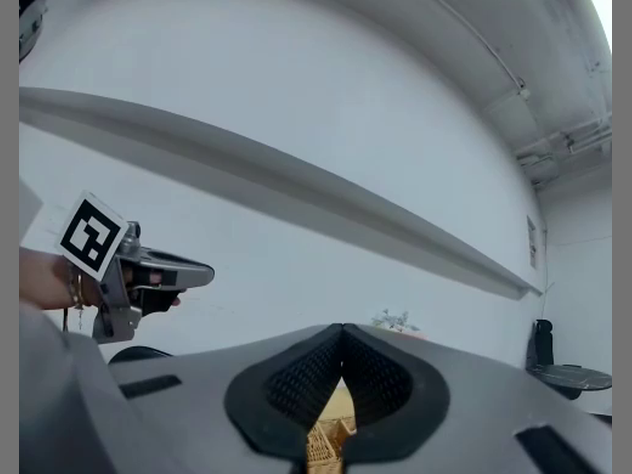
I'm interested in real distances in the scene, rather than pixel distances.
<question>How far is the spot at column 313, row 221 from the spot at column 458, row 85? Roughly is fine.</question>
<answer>about 198 cm</answer>
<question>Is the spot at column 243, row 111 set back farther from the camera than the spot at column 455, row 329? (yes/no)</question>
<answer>no</answer>
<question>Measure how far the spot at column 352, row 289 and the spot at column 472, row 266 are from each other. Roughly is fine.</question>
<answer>about 94 cm</answer>
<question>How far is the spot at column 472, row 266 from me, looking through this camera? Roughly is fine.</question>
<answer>about 95 cm</answer>
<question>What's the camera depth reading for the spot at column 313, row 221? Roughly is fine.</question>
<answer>about 69 cm</answer>
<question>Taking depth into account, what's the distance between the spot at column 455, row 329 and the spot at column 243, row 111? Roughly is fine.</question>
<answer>about 147 cm</answer>
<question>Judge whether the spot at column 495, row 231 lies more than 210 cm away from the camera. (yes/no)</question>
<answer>no</answer>
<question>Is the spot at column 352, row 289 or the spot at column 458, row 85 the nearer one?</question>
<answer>the spot at column 352, row 289</answer>
